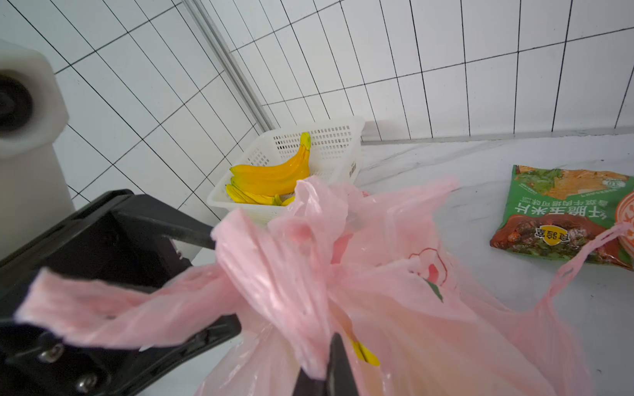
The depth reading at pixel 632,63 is 0.36 meters.
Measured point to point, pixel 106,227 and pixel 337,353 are 0.13 meters apart.
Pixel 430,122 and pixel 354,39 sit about 0.24 meters from each other.
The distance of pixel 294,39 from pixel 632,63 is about 0.59 meters.
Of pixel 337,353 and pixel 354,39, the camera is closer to pixel 337,353.
